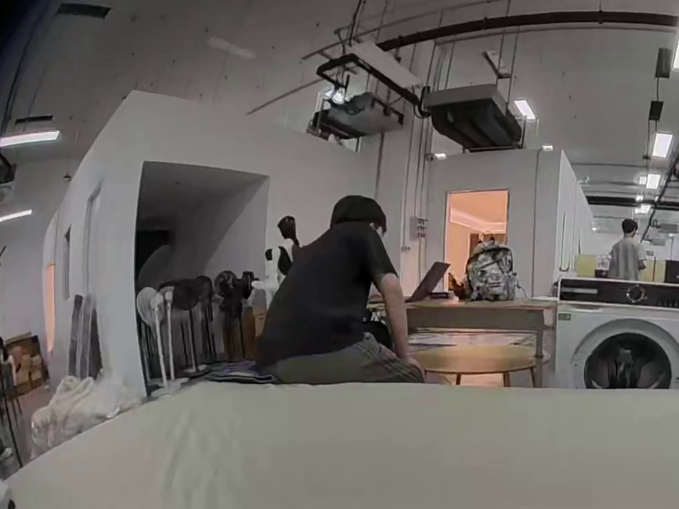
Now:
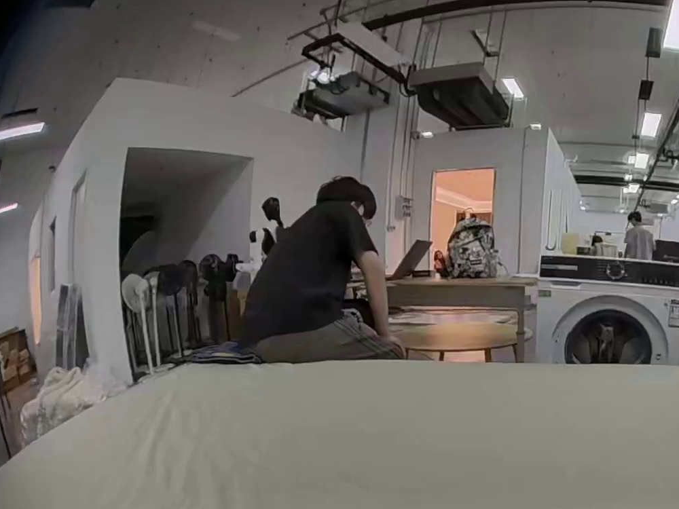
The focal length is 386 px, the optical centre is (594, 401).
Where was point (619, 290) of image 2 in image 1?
[639, 314]
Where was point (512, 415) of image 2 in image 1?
[541, 442]
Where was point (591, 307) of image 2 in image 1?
[611, 330]
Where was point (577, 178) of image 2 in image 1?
[589, 199]
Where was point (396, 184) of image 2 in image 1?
[410, 205]
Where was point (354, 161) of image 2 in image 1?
[369, 182]
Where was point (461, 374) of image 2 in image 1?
[479, 395]
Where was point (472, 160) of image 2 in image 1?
[486, 181]
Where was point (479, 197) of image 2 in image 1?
[493, 218]
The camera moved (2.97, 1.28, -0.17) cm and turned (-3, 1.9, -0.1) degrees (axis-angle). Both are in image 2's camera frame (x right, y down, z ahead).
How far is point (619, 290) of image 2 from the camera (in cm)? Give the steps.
Same point in image 1: (639, 314)
Lens distortion: small
With the camera's turn undone = (639, 314) rotated by (3, -1.9, 0.1) degrees = (627, 293)
Disparity in x = 627 - 619 = 8 px, too small to triangulate
Depth: about 142.5 cm
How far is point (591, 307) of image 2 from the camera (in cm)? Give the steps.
Same point in image 1: (611, 330)
Lens distortion: small
With the camera's turn undone = (611, 330) rotated by (3, -1.9, 0.1) degrees = (598, 309)
Disparity in x = 598 - 591 = 7 px, too small to triangulate
Depth: about 145.6 cm
